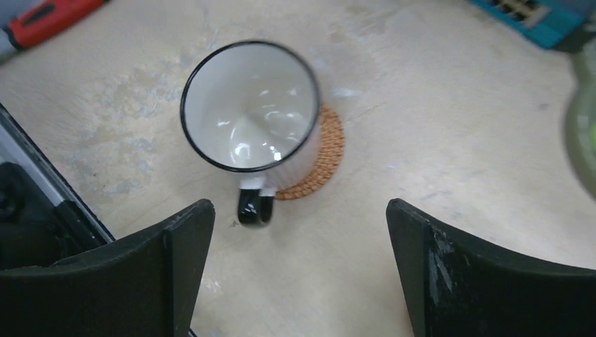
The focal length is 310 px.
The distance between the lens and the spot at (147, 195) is 29 cm.
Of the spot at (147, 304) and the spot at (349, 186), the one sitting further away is the spot at (349, 186).
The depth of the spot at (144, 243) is 9 cm.
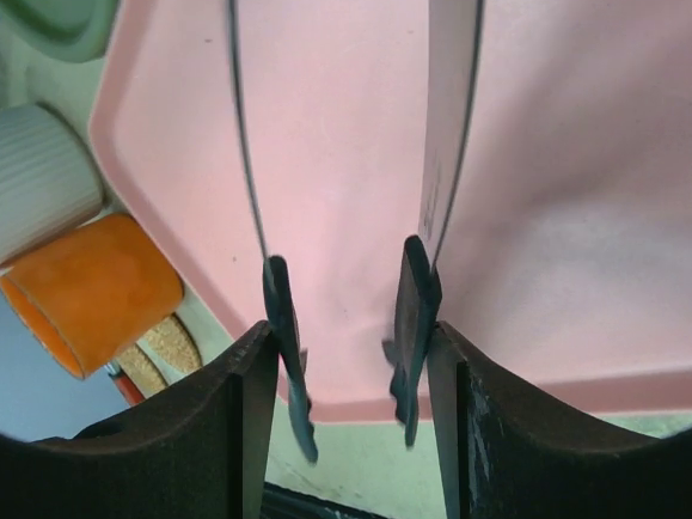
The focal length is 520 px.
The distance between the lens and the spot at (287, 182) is 23 cm.
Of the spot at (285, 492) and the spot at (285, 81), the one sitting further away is the spot at (285, 492).
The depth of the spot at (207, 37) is 21 cm.
